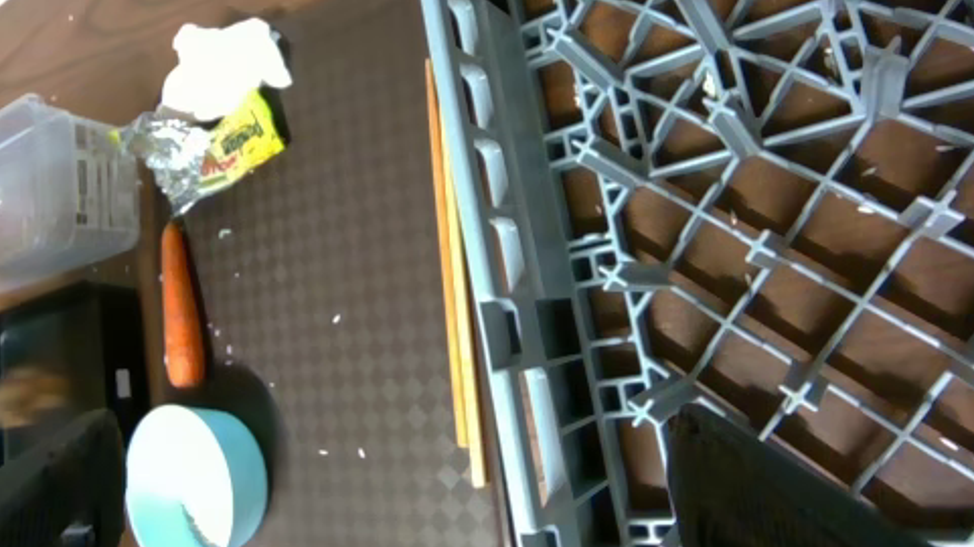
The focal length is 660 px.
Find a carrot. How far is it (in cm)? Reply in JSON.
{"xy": [181, 319], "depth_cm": 51.4}
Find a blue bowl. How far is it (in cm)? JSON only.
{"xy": [195, 460], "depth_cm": 49.9}
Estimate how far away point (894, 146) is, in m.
0.284
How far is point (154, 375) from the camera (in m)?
0.561
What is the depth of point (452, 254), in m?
0.403
